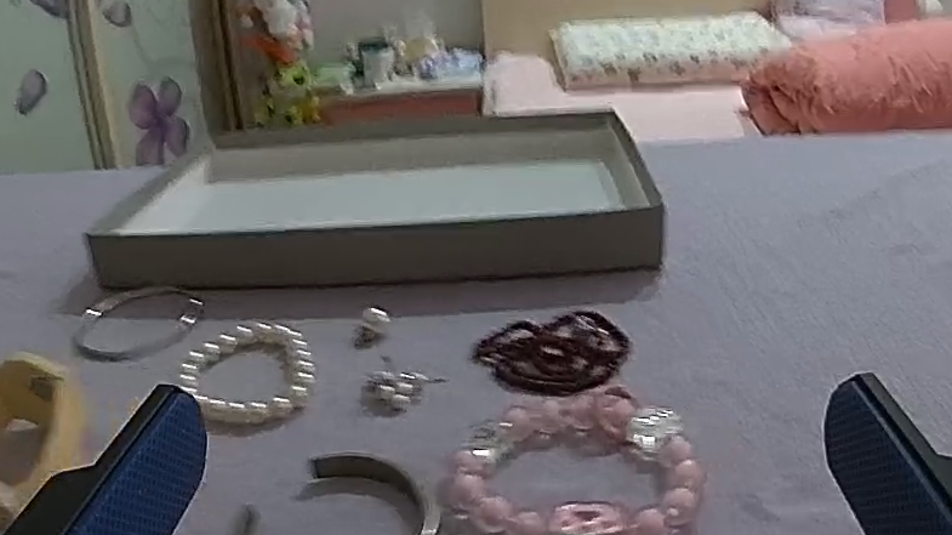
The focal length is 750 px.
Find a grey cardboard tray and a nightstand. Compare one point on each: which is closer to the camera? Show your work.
Grey cardboard tray: pixel (446, 197), depth ≈ 50.1 cm
Nightstand: pixel (467, 92), depth ≈ 211.9 cm
Depths: 50.1 < 211.9
Closer to the camera: grey cardboard tray
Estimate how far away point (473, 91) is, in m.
2.121
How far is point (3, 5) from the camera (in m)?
1.235
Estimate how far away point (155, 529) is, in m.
0.083
